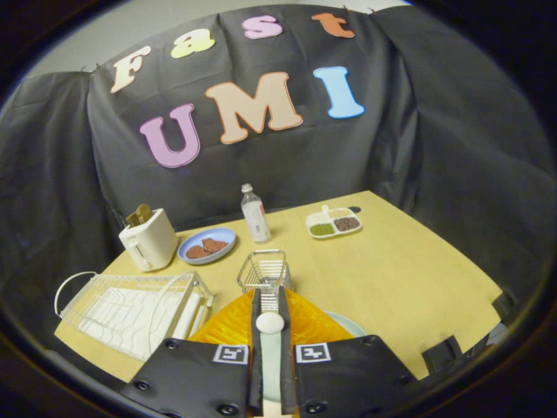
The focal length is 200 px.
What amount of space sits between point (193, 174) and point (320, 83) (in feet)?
2.536

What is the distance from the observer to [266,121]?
2.622ft

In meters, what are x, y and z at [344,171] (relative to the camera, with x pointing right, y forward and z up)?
(0.297, 0.854, 0.192)

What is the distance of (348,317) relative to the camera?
0.964 ft

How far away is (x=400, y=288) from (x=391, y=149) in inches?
30.70

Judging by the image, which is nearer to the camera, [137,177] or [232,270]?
[232,270]

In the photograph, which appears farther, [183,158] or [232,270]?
[183,158]

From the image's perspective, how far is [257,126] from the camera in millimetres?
806

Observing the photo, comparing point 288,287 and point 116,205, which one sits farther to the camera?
point 116,205

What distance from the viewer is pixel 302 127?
80.5 centimetres

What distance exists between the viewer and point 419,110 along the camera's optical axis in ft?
2.322

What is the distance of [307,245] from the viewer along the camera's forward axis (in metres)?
0.545

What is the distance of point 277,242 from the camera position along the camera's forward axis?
1.957ft

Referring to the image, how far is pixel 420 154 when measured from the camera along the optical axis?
80.4 cm

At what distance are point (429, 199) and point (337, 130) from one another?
24.63 inches

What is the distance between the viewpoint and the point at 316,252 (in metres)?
0.507

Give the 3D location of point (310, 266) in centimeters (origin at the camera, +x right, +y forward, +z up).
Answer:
(7.7, 45.8, -15.9)

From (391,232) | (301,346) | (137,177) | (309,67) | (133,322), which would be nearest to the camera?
(301,346)

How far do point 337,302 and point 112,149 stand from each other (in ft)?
4.214

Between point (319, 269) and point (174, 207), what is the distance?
2.689ft

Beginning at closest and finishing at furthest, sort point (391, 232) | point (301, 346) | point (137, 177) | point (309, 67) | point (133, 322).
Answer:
point (301, 346) < point (133, 322) < point (391, 232) < point (309, 67) < point (137, 177)

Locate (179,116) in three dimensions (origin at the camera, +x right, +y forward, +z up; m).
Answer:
(-0.464, 0.770, 0.507)

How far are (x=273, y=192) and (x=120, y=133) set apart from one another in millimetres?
934
